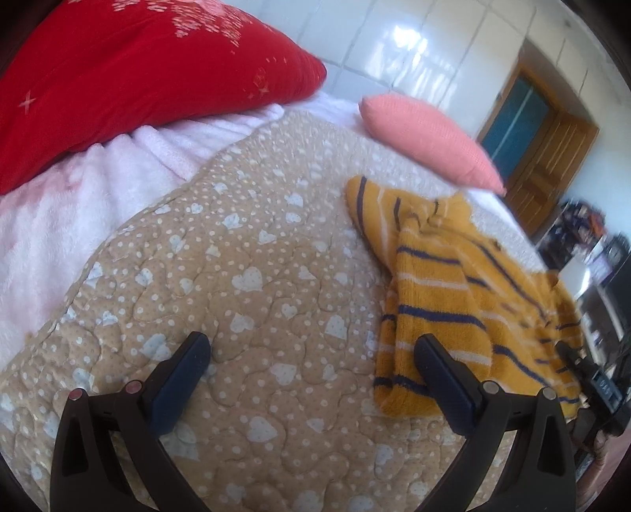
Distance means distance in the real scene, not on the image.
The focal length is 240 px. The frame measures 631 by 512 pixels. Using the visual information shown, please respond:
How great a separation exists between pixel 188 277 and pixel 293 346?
0.065m

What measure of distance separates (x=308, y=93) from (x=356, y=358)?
70.7 centimetres

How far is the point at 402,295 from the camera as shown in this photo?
11.8cm

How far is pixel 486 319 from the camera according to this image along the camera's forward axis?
123 mm

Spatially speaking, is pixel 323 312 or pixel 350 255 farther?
pixel 350 255

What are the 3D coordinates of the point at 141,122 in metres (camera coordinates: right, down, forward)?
(-0.192, -0.158, 0.185)

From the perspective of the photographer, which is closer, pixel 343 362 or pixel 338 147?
pixel 343 362

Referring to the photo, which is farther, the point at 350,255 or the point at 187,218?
the point at 350,255

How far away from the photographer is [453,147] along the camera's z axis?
413 millimetres

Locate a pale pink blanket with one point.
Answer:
(79, 197)

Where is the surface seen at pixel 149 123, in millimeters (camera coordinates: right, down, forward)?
(-190, -163, 198)

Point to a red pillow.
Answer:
(118, 79)

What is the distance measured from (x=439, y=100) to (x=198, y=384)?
212.4 cm

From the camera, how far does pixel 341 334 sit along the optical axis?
0.126 meters

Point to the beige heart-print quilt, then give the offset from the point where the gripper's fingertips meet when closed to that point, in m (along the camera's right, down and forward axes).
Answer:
(237,276), offset (-0.041, -0.028, -0.003)

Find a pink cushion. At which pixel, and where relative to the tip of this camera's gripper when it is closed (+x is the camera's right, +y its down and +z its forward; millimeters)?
(426, 138), offset (234, -292, 281)

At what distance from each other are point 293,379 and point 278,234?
0.095 metres

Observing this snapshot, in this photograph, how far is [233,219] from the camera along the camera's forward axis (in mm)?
154

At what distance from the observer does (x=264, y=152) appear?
0.239 metres

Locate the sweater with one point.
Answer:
(454, 292)

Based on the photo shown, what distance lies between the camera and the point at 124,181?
0.471ft

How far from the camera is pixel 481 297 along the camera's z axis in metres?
0.130
